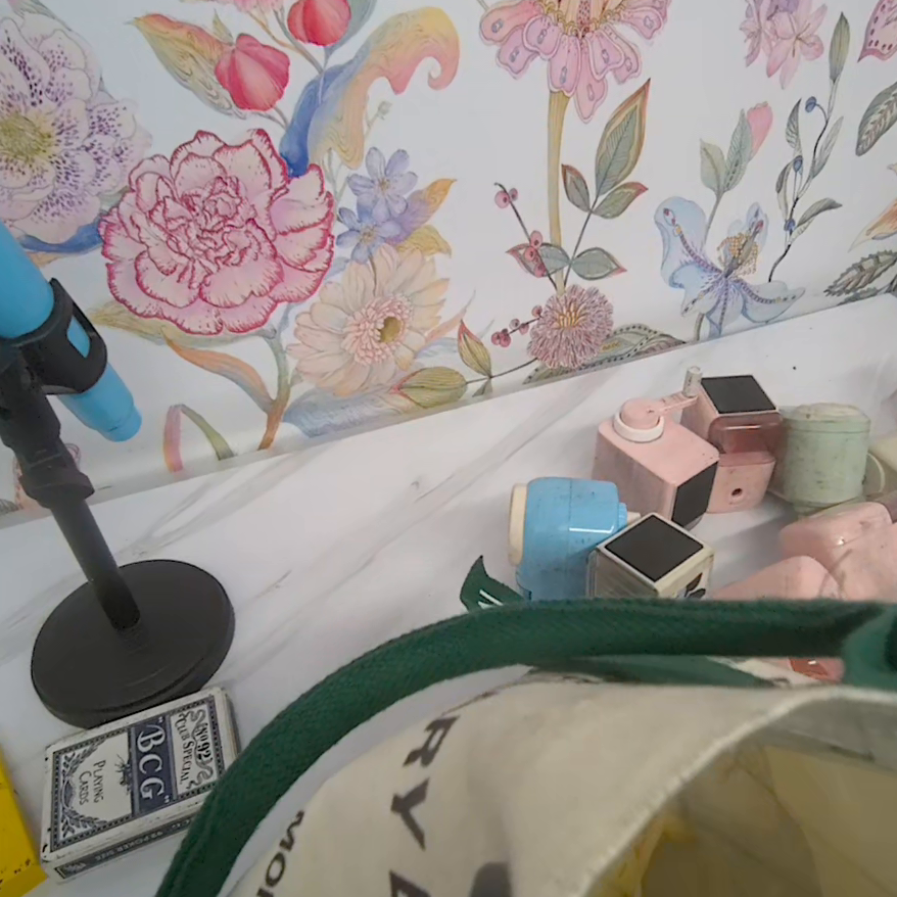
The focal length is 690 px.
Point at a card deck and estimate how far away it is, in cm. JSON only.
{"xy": [138, 780], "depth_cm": 34.5}
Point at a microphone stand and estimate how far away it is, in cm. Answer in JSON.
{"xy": [131, 640], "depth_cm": 40.2}
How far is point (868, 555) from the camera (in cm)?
40.2
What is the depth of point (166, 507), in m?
0.504
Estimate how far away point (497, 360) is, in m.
0.630
